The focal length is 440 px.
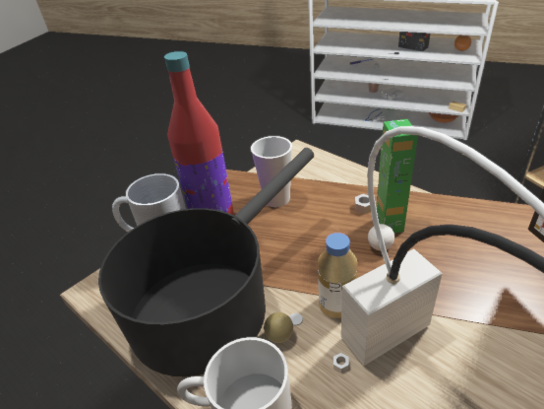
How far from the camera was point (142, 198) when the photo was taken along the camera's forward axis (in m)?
0.731

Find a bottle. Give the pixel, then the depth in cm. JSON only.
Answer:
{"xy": [196, 143], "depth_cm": 64.8}

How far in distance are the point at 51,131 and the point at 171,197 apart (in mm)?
2243

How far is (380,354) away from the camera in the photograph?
1.807 feet

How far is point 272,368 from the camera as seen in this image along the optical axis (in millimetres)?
532

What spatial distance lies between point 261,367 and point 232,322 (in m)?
0.069

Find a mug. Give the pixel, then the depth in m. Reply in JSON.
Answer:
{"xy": [245, 389], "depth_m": 0.538}

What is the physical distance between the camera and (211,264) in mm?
706

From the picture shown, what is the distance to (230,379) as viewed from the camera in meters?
0.540

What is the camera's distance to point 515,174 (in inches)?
75.60

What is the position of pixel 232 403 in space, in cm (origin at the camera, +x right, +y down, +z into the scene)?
(-4.6, 23.9, 52.6)

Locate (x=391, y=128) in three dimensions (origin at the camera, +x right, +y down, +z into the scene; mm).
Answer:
(174, -110, 626)

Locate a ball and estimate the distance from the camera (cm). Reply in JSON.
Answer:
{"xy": [387, 237], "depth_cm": 67.3}

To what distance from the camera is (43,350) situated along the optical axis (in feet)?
4.715

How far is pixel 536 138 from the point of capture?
4.657 ft

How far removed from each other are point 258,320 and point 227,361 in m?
0.083

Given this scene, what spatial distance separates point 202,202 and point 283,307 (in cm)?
21.7
